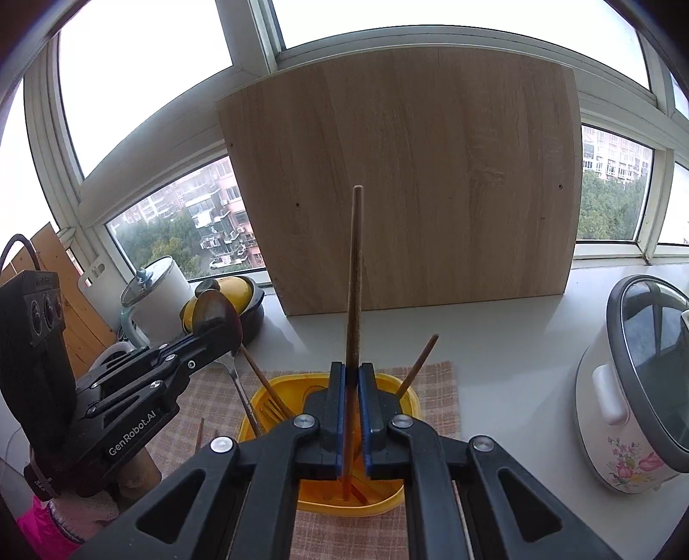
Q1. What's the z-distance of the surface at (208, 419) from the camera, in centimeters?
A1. 35.8 centimeters

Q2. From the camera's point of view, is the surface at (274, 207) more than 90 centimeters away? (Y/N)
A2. N

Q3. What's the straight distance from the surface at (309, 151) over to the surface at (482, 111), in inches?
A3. 9.7 inches

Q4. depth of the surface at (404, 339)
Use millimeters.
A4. 408 millimeters

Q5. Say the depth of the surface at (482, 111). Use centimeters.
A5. 25.1 centimeters

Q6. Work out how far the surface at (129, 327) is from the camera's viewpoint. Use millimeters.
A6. 414 millimeters

